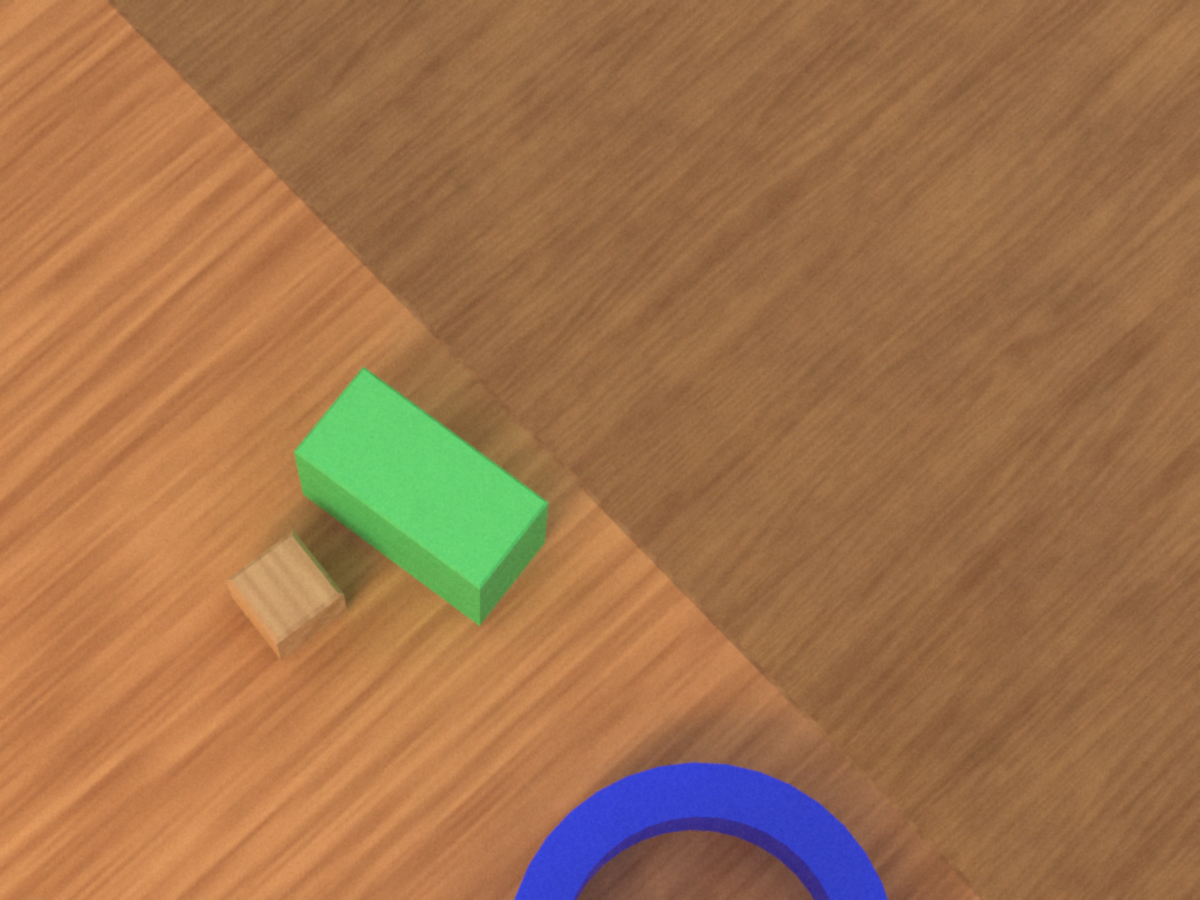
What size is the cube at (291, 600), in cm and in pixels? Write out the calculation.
Actual span ≈ 2.8 cm
Endpoints: (258, 556), (316, 633)
Apparent span = √((316 - 258)² + (633 - 556)²) = 96 px
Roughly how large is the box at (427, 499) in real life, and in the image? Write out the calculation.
Actual span ≈ 7.2 cm
Endpoints: (320, 419), (522, 570)
Apparent span = √((522 - 320)² + (570 - 419)²) = 252 px
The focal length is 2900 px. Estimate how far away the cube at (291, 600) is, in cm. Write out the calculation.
Distance = focal length × actual span / apparent span = 2900 × 2.8 / 96 = 84.6 cm
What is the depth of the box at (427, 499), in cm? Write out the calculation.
Distance = focal length × actual span / apparent span = 2900 × 7.2 / 252 = 82.9 cm
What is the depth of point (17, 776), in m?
0.807
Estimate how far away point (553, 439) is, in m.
1.496
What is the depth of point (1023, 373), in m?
1.516
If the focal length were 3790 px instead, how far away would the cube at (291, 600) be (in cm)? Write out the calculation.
Distance = focal length × actual span / apparent span = 3790 × 2.8 / 96 = 110.5 cm
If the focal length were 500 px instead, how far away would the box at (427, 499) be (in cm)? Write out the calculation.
Distance = focal length × actual span / apparent span = 500 × 7.2 / 252 = 14.3 cm
